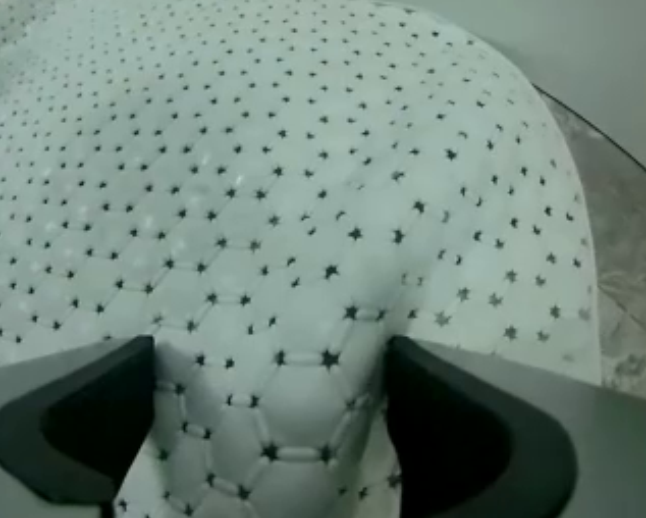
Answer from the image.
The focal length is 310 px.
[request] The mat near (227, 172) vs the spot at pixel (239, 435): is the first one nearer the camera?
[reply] No
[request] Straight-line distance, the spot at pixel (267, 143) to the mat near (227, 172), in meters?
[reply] 0.024m
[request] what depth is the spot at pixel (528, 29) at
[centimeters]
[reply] 13.4cm
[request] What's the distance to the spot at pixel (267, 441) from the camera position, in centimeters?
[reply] 9.9cm
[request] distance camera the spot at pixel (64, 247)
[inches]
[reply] 4.6in
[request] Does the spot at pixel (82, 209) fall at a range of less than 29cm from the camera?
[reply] Yes
